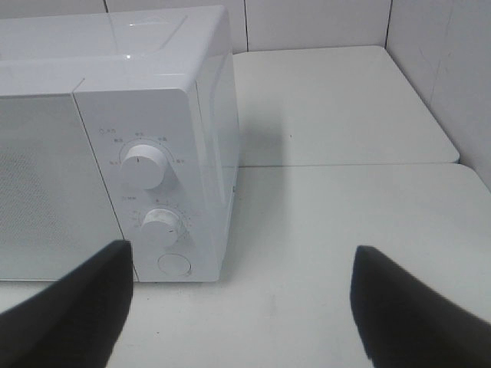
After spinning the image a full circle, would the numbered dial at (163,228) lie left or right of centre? left
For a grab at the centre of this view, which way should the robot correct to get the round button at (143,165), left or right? left
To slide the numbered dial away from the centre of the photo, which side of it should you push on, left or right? right
